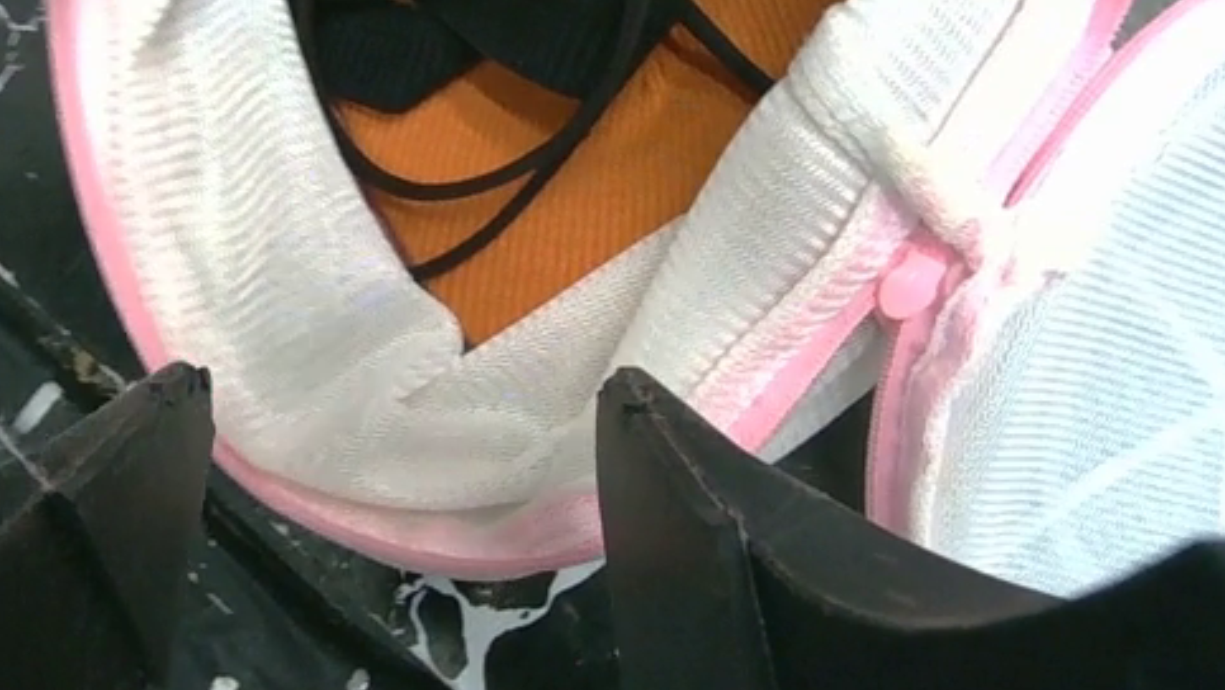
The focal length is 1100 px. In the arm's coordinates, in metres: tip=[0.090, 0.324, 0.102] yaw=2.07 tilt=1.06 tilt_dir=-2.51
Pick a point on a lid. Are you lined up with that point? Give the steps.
Lid: pixel (1223, 358)
Going straight down, the gripper lands at: (435, 400)
Offset right in the image ≈ 0.135 m
Offset up in the image ≈ 0.007 m
Image right, in the arm's axes = (cos(yaw), sin(yaw)) = (cos(2.07), sin(2.07)) = (-0.479, 0.878)
Image up, in the arm's axes = (-sin(yaw), cos(yaw)) = (-0.878, -0.479)
Move = offset right × image right + offset up × image up = 0.135 × (-0.479, 0.878) + 0.007 × (-0.878, -0.479) = (-0.071, 0.115) m
New position = tip + move = (0.090, 0.324) + (-0.071, 0.115) = (0.019, 0.439) m
Length of the move = √((-0.071)² + 0.115²) = 0.135 m
Lined up (within 0.02 m)? 0.135 ≥ 0.02, so no
